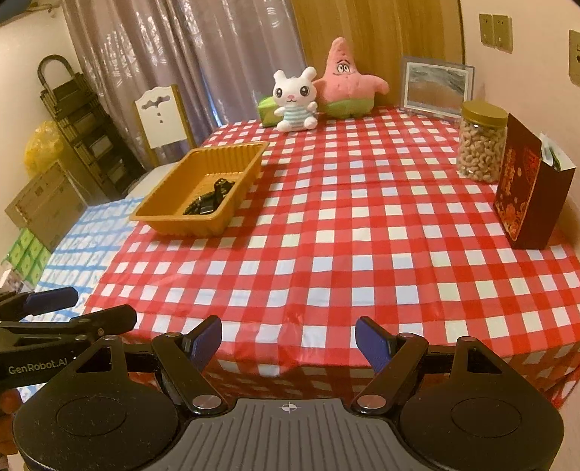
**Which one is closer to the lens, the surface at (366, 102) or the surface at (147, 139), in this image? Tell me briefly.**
That would be the surface at (366, 102).

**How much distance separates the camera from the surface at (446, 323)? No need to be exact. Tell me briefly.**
Close to 11 in.

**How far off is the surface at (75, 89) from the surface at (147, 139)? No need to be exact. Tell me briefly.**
About 39 in apart.

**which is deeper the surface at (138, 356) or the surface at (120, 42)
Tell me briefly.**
The surface at (120, 42) is deeper.

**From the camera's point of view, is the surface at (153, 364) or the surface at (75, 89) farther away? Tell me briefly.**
The surface at (75, 89), by depth.

